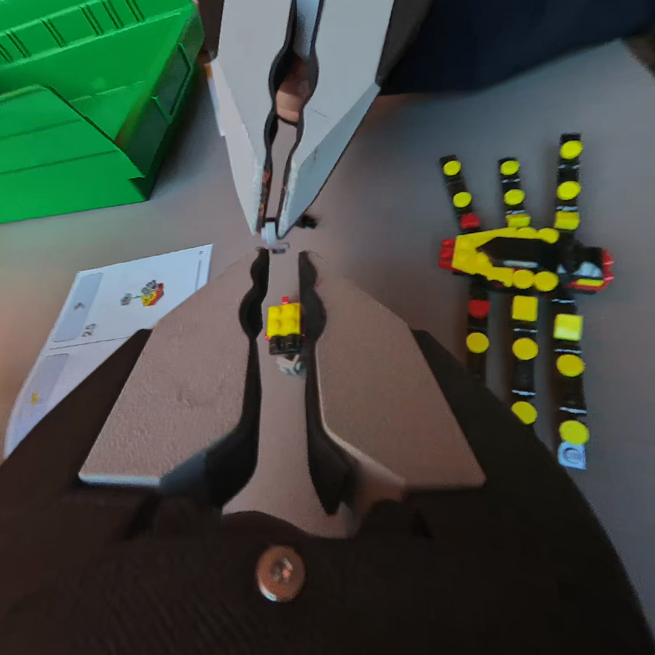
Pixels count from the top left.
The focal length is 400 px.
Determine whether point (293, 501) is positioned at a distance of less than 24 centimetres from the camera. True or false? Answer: true
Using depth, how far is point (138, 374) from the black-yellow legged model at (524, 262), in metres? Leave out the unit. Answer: 0.159
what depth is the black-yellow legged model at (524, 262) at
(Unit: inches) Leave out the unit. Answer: 7.0
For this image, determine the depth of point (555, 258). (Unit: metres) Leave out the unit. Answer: 0.179
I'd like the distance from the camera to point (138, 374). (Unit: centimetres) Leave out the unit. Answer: 8.1
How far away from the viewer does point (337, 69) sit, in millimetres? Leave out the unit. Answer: 137
